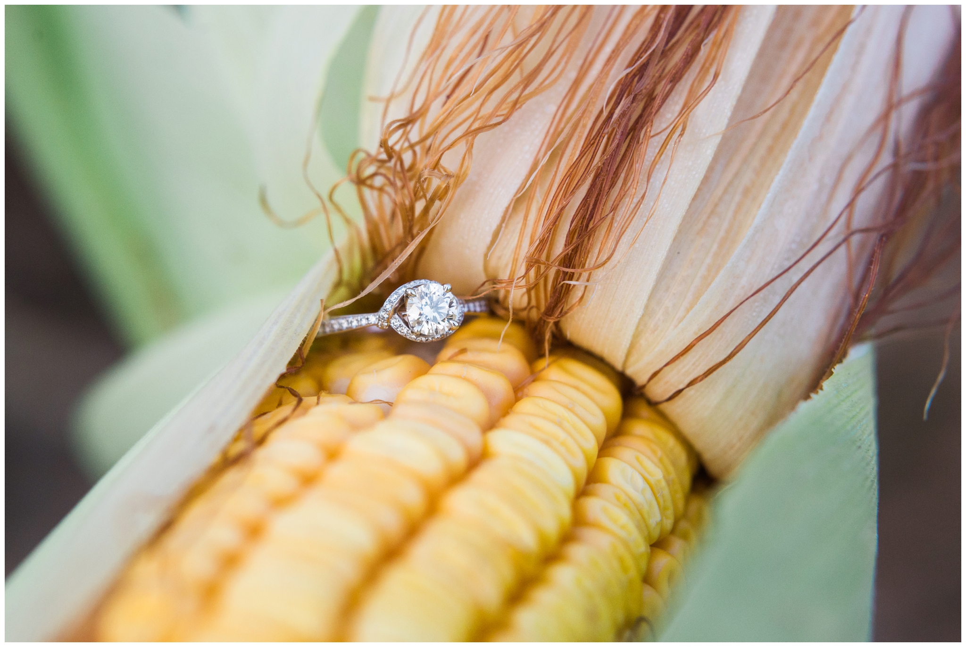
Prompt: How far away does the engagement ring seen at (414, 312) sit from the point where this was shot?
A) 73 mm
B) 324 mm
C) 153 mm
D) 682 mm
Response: A)

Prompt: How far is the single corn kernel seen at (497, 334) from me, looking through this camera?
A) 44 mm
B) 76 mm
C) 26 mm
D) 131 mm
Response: B)

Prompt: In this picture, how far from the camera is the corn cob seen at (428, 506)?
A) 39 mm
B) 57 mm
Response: B)

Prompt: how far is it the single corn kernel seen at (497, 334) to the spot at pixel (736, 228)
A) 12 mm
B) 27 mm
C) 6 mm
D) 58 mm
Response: B)

